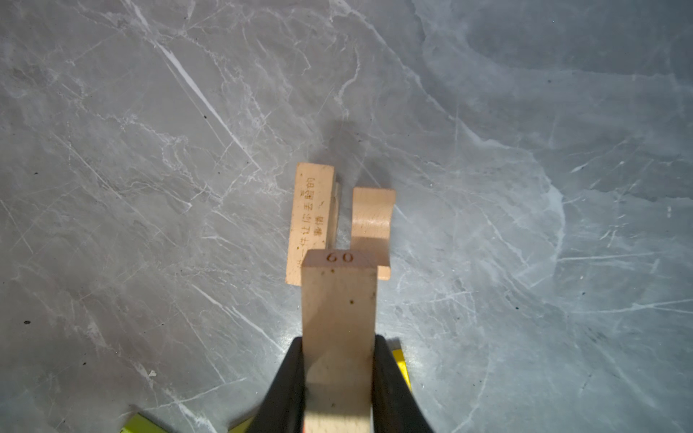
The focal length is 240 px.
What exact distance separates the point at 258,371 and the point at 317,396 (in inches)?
6.40

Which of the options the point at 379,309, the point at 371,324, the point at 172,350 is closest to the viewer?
the point at 371,324

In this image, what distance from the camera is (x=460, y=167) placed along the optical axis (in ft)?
0.613

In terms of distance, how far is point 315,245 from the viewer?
15.6 cm

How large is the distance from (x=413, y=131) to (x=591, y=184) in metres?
0.133

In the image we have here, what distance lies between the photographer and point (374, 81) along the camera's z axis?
7.49 inches

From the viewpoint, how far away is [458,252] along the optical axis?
190 mm

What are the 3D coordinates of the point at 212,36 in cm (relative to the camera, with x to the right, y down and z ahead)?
(-10.5, -13.5, 20.2)

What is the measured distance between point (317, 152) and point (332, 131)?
19 mm

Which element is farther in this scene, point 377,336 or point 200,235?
point 200,235

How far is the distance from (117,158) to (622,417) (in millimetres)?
455

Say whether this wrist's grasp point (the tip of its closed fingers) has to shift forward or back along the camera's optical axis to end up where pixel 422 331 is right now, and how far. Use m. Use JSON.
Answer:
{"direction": "forward", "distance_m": 0.102}

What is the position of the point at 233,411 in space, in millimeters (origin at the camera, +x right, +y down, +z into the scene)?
(-94, 170, 218)

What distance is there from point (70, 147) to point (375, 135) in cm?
27.5

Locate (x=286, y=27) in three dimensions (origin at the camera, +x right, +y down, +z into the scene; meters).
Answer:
(-0.041, -0.137, 0.195)

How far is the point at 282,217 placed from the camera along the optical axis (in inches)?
8.03

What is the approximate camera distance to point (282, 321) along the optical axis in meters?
0.209

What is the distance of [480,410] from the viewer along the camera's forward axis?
195 millimetres

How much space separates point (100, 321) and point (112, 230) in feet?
0.273

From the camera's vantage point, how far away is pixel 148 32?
0.208 metres

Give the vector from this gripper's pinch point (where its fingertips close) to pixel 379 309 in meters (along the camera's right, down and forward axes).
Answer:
(0.034, 0.026, 0.105)

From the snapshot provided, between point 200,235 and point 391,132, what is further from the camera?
point 200,235

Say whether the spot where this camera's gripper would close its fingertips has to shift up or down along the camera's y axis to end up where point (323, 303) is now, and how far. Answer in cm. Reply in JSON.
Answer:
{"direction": "up", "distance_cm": 2.2}

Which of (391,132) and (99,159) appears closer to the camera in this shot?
(391,132)

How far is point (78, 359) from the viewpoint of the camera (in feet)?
0.765

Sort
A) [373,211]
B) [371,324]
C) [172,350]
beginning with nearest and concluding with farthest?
[371,324] < [373,211] < [172,350]

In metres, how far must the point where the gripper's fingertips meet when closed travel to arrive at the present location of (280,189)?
0.136
